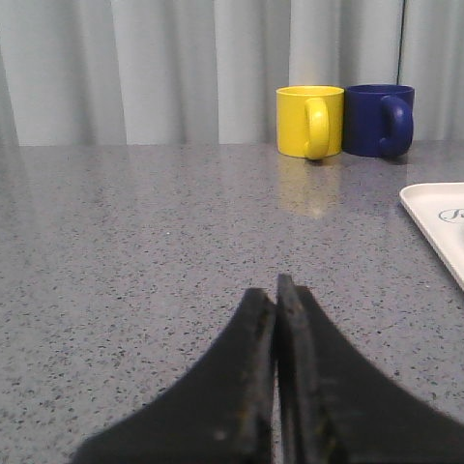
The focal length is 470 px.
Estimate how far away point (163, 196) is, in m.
0.48
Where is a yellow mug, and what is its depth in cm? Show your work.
Location: (308, 123)
Edge pixels: (276, 122), (341, 122)
Span in the image = 341 - 276 = 65 px
Actual span: about 8.4 cm
Depth = focal length * actual span / span in the image = 470 * 8.4 / 65 = 60.7 cm
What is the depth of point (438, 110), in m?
0.68
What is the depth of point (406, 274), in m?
0.33
